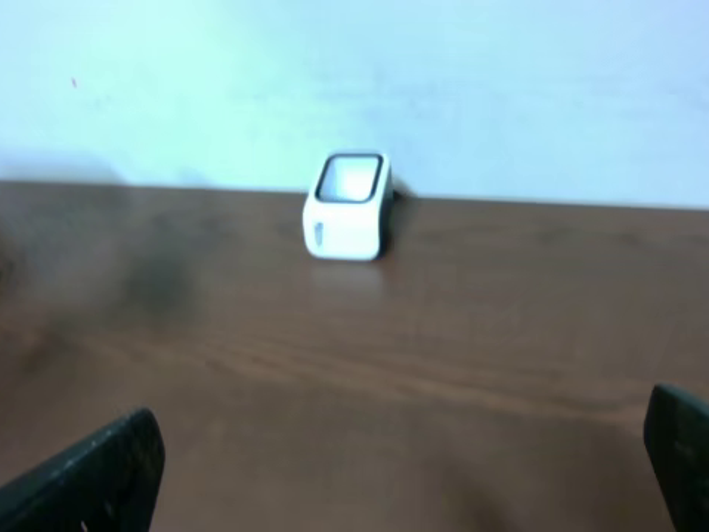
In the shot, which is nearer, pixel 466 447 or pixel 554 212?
pixel 466 447

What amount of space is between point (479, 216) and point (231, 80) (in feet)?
1.18

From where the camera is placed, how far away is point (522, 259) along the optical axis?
517 mm

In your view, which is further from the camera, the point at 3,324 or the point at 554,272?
the point at 3,324

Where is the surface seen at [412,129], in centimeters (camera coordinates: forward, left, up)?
(59.1, -7.3, 17.0)

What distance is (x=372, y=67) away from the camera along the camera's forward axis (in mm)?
560

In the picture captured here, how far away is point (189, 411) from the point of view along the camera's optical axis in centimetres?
40.0

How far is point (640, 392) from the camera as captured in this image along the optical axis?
1.166 feet

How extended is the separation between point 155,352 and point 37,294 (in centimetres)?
21.0

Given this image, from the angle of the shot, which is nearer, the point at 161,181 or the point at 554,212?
the point at 554,212

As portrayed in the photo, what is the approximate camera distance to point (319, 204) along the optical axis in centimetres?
51.3

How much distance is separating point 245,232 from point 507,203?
34.6cm

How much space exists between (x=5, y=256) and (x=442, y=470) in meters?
0.64

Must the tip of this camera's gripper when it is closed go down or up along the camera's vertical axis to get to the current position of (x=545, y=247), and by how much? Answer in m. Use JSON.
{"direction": "up", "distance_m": 0.055}

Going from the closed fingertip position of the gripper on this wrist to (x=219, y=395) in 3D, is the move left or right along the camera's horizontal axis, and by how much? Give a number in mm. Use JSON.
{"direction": "left", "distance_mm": 119}

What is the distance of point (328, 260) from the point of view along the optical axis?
0.56 m

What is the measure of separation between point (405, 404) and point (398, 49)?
0.39 meters

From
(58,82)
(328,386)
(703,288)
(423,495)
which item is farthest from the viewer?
(58,82)

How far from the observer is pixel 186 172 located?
28.59 inches

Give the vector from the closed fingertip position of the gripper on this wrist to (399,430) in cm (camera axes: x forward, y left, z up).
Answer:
(26.3, -2.7, -8.9)

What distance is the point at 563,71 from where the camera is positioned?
0.51 meters

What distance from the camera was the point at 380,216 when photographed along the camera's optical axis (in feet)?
1.68

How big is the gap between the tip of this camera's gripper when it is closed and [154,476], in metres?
0.05

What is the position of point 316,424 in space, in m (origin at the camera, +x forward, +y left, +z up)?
(0.372, 0.028, -0.122)

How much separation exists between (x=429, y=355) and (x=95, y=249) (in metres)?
0.47

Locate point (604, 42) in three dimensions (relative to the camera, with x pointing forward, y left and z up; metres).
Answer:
(0.481, -0.263, 0.235)

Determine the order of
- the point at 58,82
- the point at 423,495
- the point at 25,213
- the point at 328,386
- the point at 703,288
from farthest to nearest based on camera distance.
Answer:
the point at 25,213, the point at 58,82, the point at 703,288, the point at 328,386, the point at 423,495
